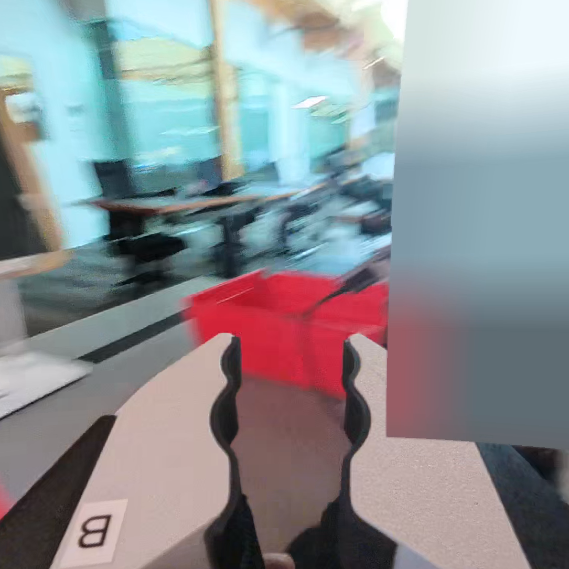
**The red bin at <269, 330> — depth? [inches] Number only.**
21.2

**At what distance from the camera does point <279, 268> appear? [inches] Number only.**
168.9

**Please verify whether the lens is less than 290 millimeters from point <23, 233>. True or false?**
False

